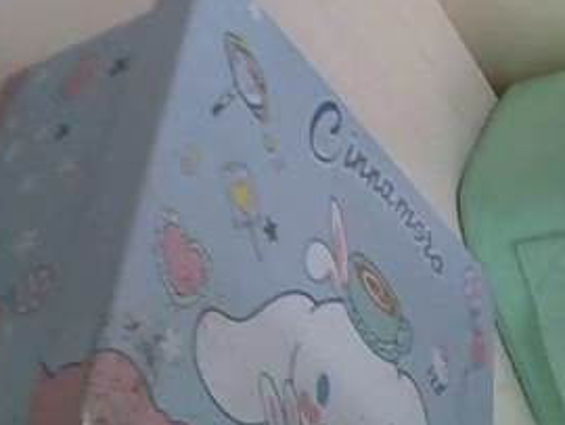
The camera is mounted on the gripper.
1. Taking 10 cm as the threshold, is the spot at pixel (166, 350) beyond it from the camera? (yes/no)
yes
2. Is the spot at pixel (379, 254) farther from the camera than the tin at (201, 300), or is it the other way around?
the spot at pixel (379, 254)
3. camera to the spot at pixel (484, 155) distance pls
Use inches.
roughly 20.8 in
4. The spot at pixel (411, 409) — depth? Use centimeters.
roughly 23.6 cm
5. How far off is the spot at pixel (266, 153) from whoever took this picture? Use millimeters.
roughly 197 mm
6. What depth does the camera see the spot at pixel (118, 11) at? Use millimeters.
roughly 277 mm
